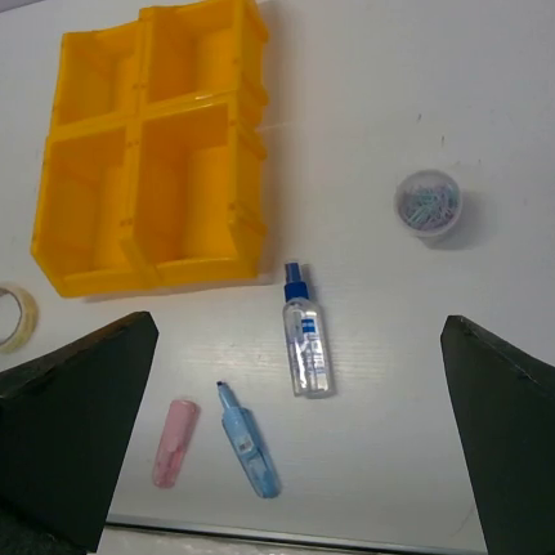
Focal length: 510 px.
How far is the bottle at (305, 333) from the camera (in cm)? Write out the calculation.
Actual size ≈ 13.0 cm
Endpoints: (295, 262), (315, 397)
Apparent size = √((315 − 295)² + (397 − 262)²) = 136 px
Distance from the camera = focal length × actual size ÷ apparent size = 510 × 13.0 ÷ 136 = 48.8 cm
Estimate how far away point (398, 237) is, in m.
0.49
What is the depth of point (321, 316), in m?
0.49
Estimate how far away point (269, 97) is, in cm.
58.2
